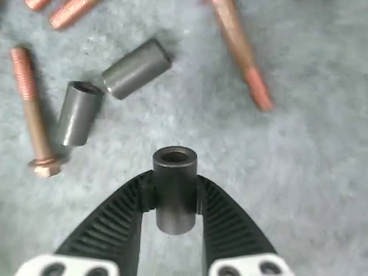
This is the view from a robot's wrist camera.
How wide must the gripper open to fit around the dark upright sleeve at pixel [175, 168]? I'd estimate 1.9 cm.
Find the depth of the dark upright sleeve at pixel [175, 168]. Around 11.1 cm.
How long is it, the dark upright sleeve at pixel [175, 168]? About 4.3 cm, I think.
